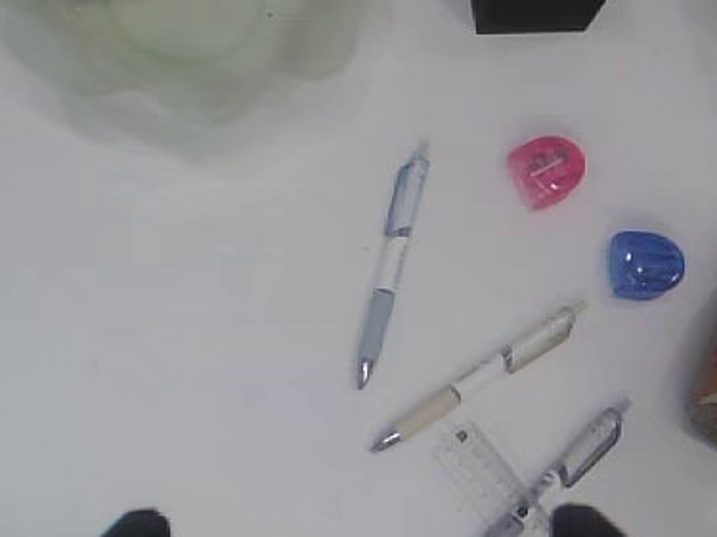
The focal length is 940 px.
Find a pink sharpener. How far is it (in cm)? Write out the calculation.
Pixel: (547, 167)
Opposite edges: (517, 185), (581, 153)
Span in pixels = sqrt((581 - 517)**2 + (185 - 153)**2) = 72 px
Real span ~ 4.0 cm
Depth = focal length * real span / span in pixels = 940 * 4.0 / 72 = 52.2 cm
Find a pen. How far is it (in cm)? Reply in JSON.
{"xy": [408, 192], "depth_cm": 52.3}
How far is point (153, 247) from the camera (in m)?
0.502
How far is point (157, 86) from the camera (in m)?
0.519
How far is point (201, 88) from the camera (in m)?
0.524
